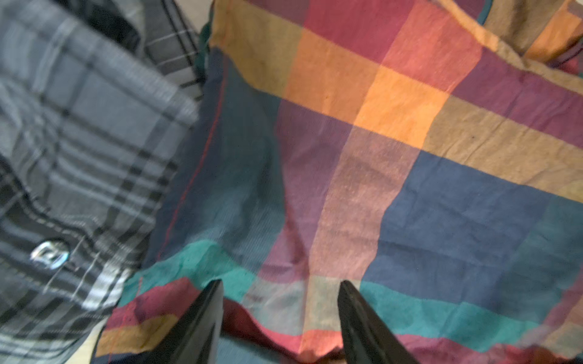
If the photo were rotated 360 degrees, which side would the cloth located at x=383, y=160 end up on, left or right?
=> Right
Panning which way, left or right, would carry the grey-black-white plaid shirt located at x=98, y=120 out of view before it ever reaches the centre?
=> Right
